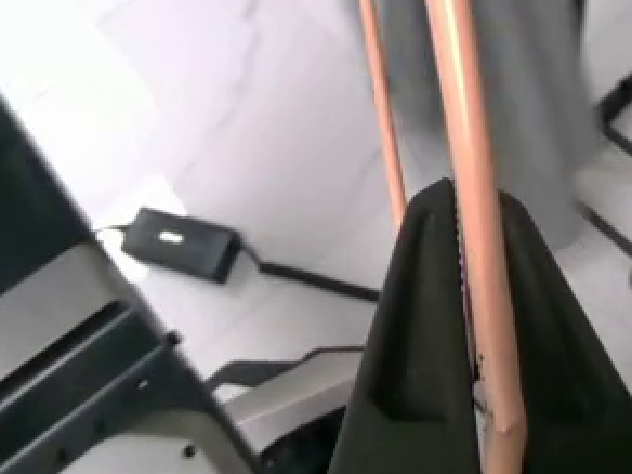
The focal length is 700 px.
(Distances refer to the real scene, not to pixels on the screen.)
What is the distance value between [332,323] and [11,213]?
2.540ft

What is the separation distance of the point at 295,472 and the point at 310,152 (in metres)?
0.645

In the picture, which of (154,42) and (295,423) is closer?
(295,423)

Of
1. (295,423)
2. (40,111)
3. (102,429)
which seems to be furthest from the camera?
(40,111)

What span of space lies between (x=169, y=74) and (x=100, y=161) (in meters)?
0.230

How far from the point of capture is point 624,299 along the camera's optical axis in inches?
42.61

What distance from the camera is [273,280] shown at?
126.5 centimetres

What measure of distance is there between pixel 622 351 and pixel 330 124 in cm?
67.7

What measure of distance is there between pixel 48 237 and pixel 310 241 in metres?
0.819

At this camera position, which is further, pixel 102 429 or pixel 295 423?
pixel 295 423

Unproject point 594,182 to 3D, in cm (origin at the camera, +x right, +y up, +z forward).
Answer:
(48.0, 9.3, 115.2)

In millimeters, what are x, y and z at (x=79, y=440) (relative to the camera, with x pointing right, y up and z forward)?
(-135, -118, 426)

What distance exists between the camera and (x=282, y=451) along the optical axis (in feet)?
2.981

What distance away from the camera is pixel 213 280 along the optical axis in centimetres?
128.1

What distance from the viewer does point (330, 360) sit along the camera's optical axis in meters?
0.934

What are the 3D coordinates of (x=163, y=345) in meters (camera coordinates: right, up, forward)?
(-0.092, -0.067, 0.448)

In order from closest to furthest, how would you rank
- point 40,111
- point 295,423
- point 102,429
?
point 102,429
point 295,423
point 40,111

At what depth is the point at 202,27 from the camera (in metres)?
1.532

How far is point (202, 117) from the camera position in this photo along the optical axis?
1.441 metres

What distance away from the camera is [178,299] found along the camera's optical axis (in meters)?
1.297

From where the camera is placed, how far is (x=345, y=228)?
127.2cm

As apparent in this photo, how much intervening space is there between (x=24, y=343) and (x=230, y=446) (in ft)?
0.459
